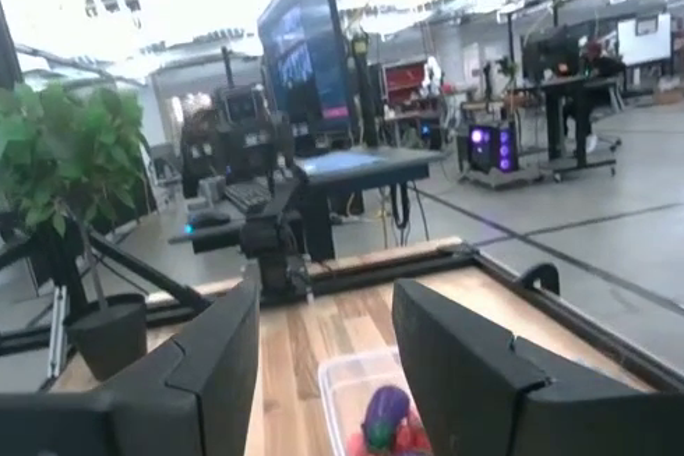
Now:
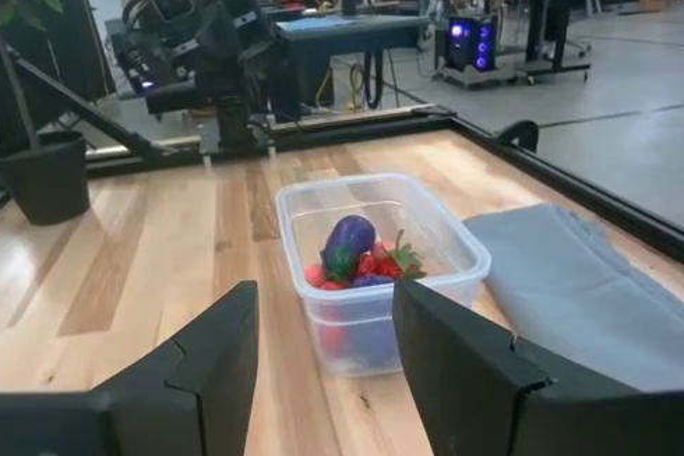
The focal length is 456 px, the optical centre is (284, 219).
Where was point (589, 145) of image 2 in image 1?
[630, 241]
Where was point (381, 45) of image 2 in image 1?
[404, 178]
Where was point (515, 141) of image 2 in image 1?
[537, 284]
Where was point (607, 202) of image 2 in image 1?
[630, 355]
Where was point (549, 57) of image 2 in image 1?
[573, 155]
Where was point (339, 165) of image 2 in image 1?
[373, 311]
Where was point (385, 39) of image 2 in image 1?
[407, 174]
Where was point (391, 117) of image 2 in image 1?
[418, 257]
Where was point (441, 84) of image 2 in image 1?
[469, 186]
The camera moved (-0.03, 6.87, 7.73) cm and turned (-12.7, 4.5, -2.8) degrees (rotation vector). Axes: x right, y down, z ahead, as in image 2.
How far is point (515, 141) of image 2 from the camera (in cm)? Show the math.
In image 1: (537, 284)
Lens distortion: small
Corrected for the turn = (537, 284) rotated by (12.7, -4.5, 2.8) degrees = (489, 193)
Disparity in y = 193 - 141 = 52 px
Pixels from centre = 193 - 219 = -26 px
Depth = (focal length * move down - pixels from centre * move ahead) / disparity = (456 * 6.87 - (-26) * 7.73) / 52 = (3132.72 - (-200.98)) / 52 = 3333.7 / 52 = 64.1 cm
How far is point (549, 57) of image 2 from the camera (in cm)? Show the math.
In image 1: (573, 155)
Lens distortion: small
Corrected for the turn = (573, 155) rotated by (12.7, -4.5, 2.8) degrees = (544, 66)
Disparity in y = 66 - 57 = 9 px, too small to triangulate
Depth: about 417.6 cm
